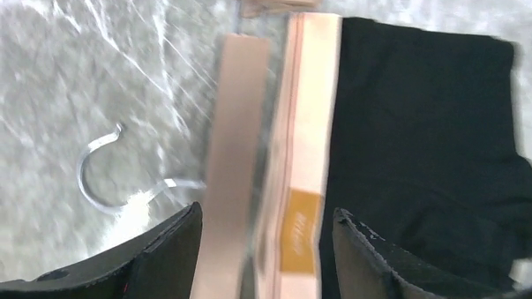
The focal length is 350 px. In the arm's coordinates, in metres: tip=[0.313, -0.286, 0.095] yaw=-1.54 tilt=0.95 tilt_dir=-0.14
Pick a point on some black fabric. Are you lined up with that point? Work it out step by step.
Black fabric: at (426, 167)
Spot straight below the gripper: (244, 206)
Gap right in the picture ≈ 0.137 m
Gap up in the picture ≈ 0.030 m
Picture right, in the arm's axes = (cos(yaw), sin(yaw)) = (cos(-1.54), sin(-1.54)) = (0.031, -1.000)
Picture up, in the arm's axes = (-sin(yaw), cos(yaw)) = (1.000, 0.031)
Move = gap right × picture right + gap up × picture up = 0.137 × (0.031, -1.000) + 0.030 × (1.000, 0.031) = (0.034, -0.136) m
New position = tip + move = (0.313, -0.286) + (0.034, -0.136) = (0.347, -0.422) m
Length of the move = √(0.034² + (-0.136)²) = 0.140 m
Lined up (within 0.02 m)? 0.140 ≥ 0.02, so no
